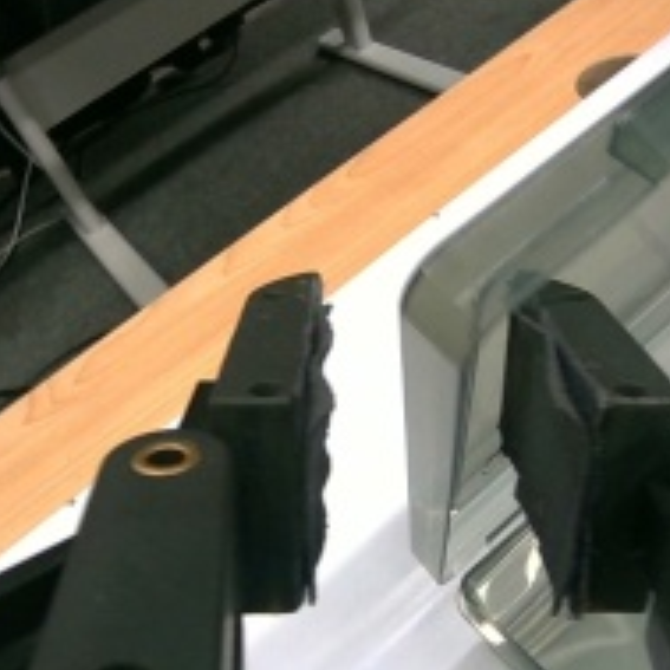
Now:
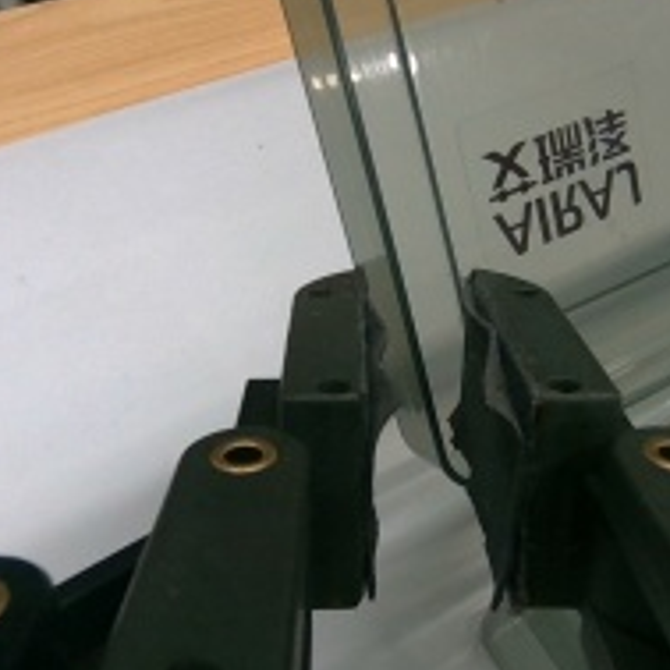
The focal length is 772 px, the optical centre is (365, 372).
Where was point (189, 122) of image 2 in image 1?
hidden
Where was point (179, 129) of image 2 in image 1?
hidden
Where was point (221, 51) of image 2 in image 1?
hidden
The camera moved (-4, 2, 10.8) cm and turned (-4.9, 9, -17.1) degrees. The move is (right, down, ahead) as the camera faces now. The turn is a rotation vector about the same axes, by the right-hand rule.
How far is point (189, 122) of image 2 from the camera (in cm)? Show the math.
In image 1: hidden, so can't triangulate
Depth ≈ 20.0 cm
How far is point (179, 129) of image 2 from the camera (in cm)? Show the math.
In image 1: hidden, so can't triangulate
Depth ≈ 19.8 cm
